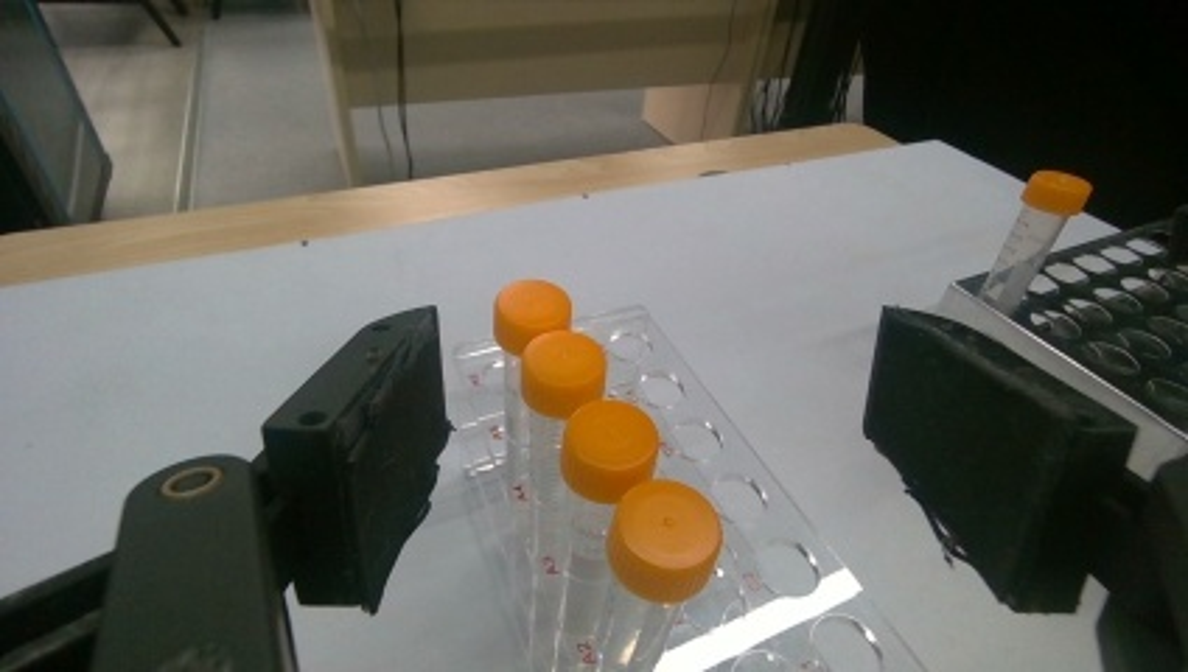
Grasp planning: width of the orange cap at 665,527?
Approx. 2.0 cm
